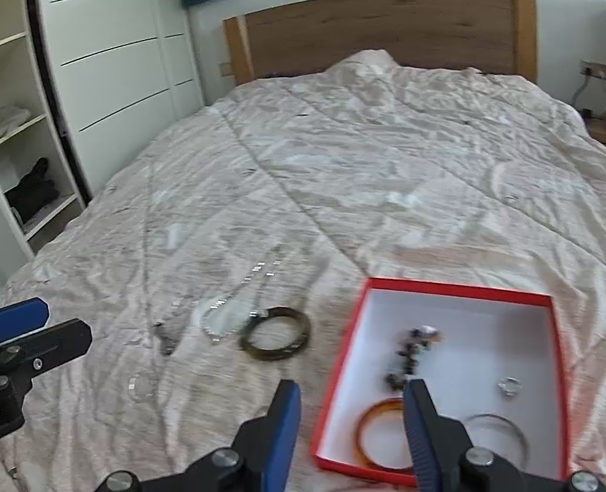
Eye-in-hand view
in the picture how much farther away the point at x=488, y=142 is than the point at x=559, y=437
1. 58 cm
2. 40 cm
-> 1
in the picture how much farther away the point at x=273, y=37 is than the point at x=478, y=453
1. 161 cm
2. 292 cm
-> 1
in the picture how much farther away the point at x=408, y=28 is than the point at x=539, y=220
1. 97 cm
2. 179 cm
-> 1
What's the range from the camera to the point at x=227, y=111?
1. 65 cm
2. 135 cm
-> 2
Let me check the distance from the point at x=488, y=142 to the point at x=478, y=453.
1. 89 cm
2. 192 cm
3. 41 cm
4. 415 cm
-> 1
